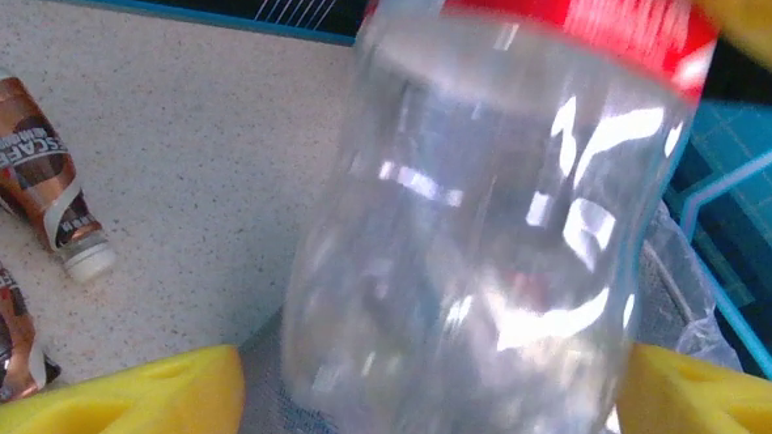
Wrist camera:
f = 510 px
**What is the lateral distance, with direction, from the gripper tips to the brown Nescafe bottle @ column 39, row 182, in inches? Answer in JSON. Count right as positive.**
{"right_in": -10.7}

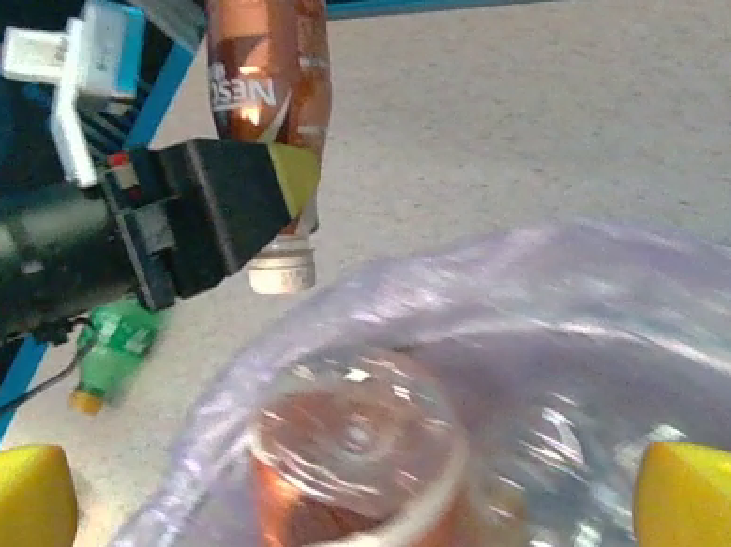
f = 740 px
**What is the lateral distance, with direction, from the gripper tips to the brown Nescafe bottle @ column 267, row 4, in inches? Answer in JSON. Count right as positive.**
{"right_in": -1.4}

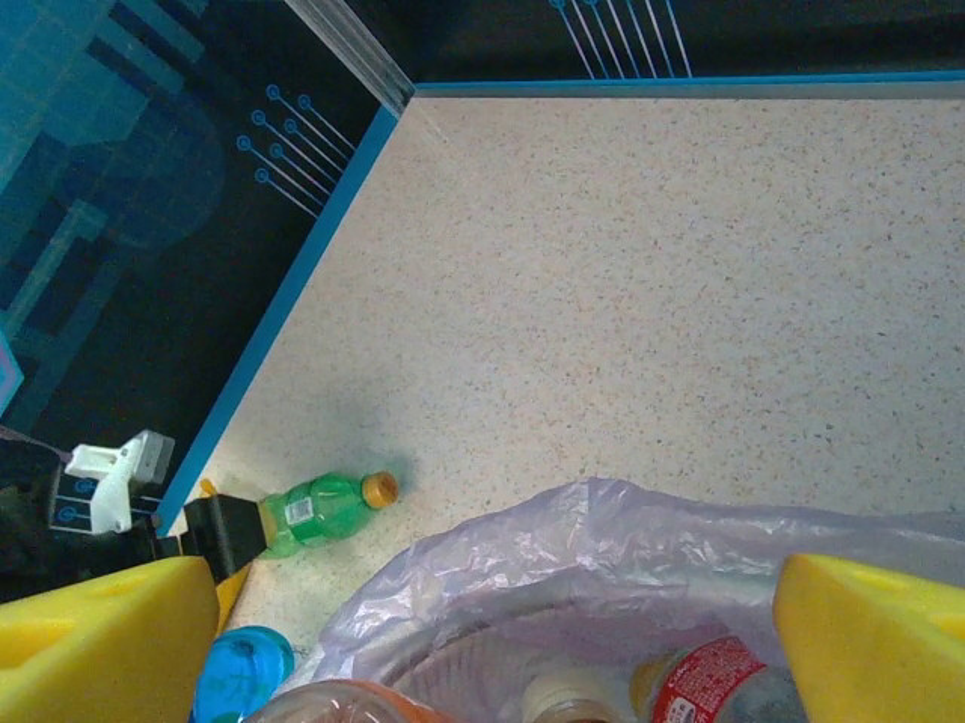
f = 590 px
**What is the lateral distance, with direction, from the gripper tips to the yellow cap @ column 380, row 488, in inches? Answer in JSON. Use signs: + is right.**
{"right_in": -3.6}

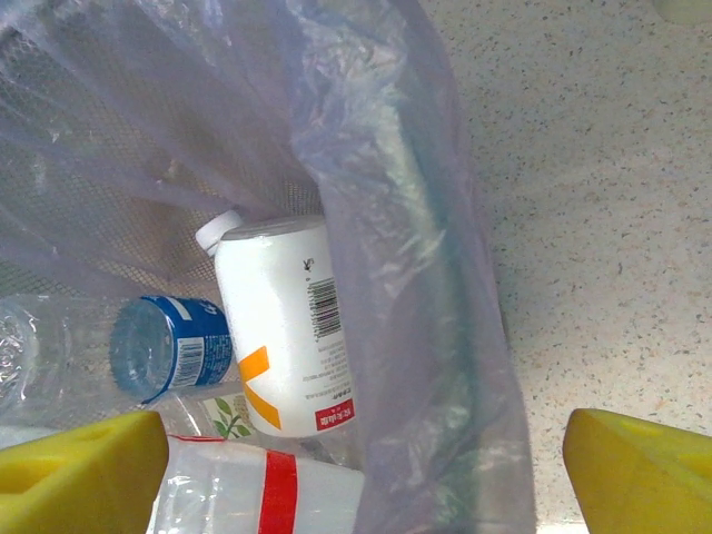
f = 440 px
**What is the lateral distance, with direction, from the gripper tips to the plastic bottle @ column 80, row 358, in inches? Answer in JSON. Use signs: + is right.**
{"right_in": -5.6}

